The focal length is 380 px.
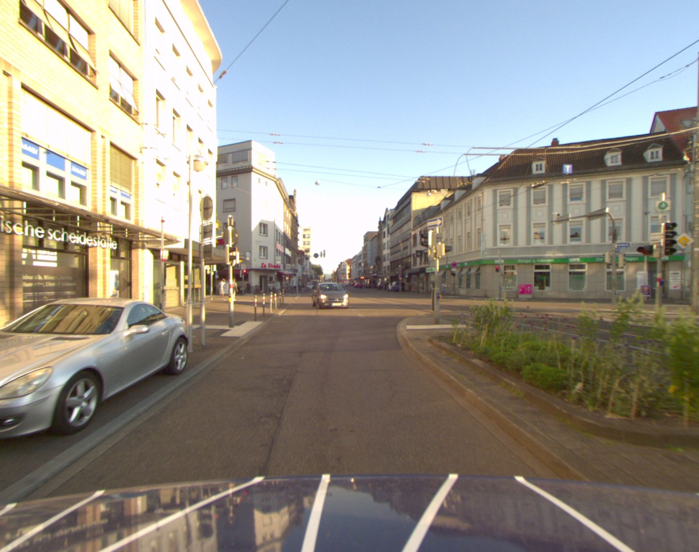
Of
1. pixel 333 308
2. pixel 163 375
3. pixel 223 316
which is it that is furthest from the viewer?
pixel 333 308

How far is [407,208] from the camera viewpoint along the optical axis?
7641 centimetres

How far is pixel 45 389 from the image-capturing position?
132 inches

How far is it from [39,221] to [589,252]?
1542 inches

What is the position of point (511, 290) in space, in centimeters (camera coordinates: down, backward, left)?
(150, -3735, -1540)

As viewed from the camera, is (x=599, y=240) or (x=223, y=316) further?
(x=599, y=240)

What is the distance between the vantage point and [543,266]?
44.0m

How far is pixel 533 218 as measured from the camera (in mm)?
36815

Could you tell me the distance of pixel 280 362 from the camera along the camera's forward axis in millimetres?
7716

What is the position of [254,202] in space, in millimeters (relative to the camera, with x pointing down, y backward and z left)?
(-9476, -48250, 12555)

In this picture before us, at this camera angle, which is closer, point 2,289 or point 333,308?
point 2,289

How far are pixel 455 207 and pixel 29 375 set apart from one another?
4770 cm

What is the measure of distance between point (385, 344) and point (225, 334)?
5.18 meters

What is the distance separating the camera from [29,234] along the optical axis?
8.91 m

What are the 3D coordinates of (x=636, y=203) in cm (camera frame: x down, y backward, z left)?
(-610, -3417, -2440)

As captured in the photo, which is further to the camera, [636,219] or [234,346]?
[636,219]

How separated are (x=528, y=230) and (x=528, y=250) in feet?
6.12

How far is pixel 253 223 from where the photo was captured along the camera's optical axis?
158 ft

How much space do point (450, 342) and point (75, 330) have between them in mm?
7479

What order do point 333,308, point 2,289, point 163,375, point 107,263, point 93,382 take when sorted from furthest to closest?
point 333,308
point 107,263
point 2,289
point 163,375
point 93,382

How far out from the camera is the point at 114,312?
5.07 metres

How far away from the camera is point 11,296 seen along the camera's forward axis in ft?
27.5

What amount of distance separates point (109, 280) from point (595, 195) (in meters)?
38.3
